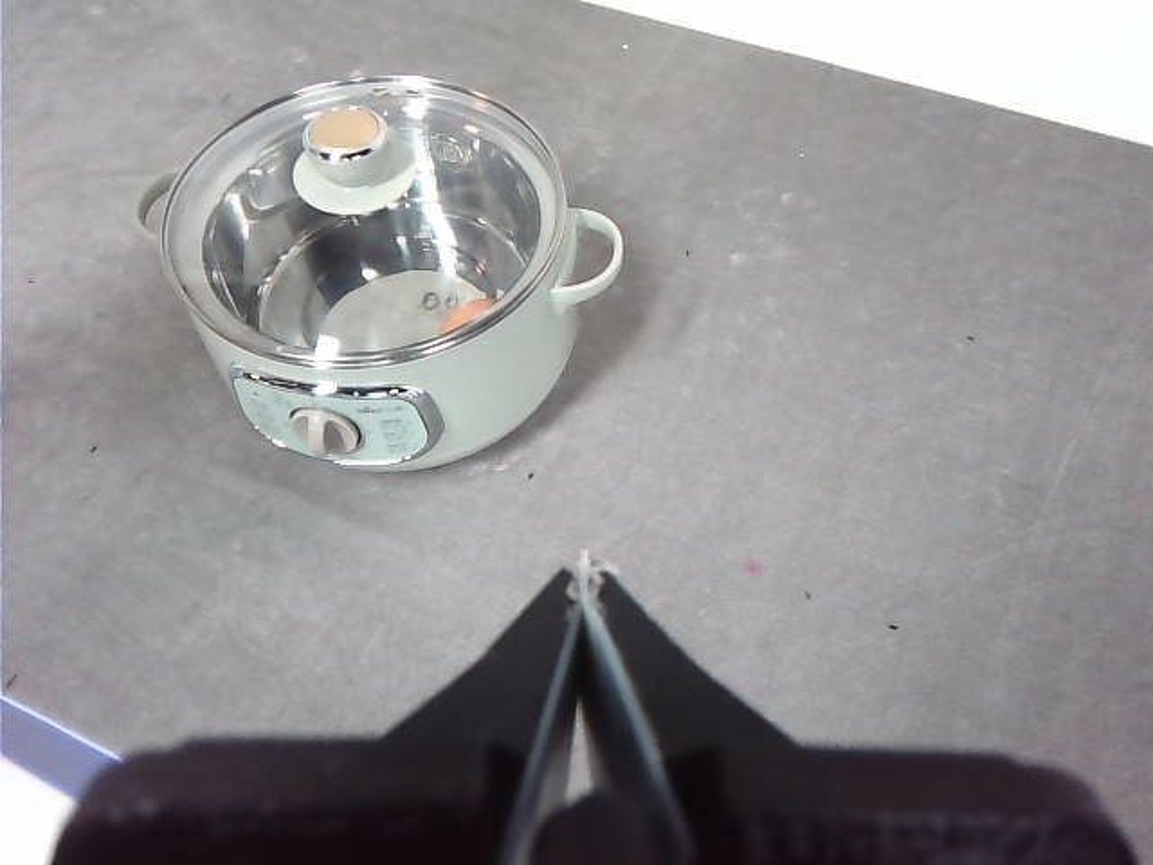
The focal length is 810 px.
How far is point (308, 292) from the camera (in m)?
0.59
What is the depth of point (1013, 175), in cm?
69.8
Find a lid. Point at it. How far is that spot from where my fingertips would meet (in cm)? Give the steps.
Where the fingertips would meet: pixel (590, 586), depth ≈ 13.4 cm
Lid: pixel (343, 251), depth ≈ 59.8 cm
Ahead = object depth − fingertip depth = 59.8 − 13.4 = 46.4 cm
Right of the fingertips ≈ -18.2 cm
Down from the fingertips ≈ -15.7 cm
Total distance = √(ahead² + right² + down²) = √(46.4² + (-18.2)² + (-15.7)²) = 52.3 cm
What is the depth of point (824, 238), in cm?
66.1
